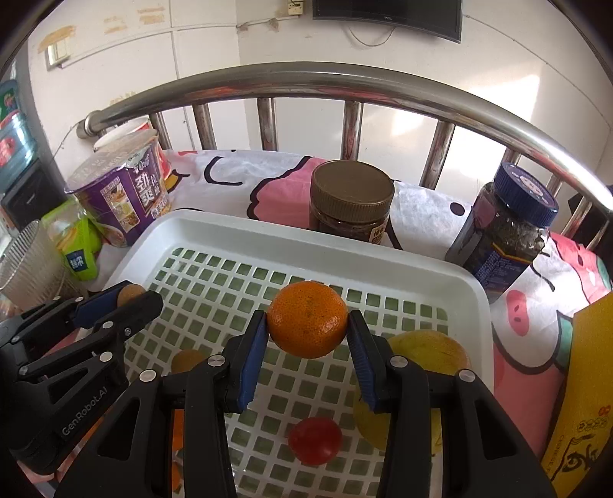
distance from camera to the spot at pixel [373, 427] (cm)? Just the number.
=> 8.9
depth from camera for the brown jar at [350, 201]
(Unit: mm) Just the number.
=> 165
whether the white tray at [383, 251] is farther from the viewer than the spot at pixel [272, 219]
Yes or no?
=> No
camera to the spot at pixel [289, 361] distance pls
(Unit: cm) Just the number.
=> 14.8
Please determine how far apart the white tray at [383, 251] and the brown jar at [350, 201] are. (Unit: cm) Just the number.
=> 4.5
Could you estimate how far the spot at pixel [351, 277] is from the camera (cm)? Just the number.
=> 18.4
